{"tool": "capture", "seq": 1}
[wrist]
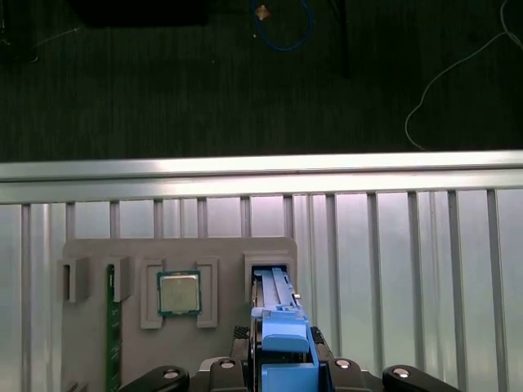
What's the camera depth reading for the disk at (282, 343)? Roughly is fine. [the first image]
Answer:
Close to 5 in.
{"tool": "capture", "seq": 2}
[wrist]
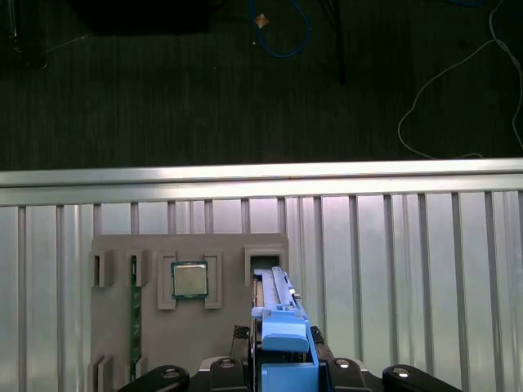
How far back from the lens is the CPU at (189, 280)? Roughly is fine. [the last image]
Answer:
Somewhere near 13 in.
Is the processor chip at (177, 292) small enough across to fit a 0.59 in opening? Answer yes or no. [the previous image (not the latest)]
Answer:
No
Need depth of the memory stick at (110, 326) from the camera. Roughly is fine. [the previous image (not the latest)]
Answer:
The memory stick at (110, 326) sits about 10 in away.
